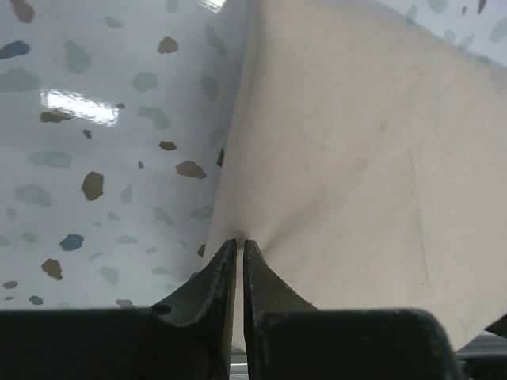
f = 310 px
[request] Does the tan cloth seen at (365,173) lie on the left-hand or right-hand side of the gripper?
[reply] Easy: right.
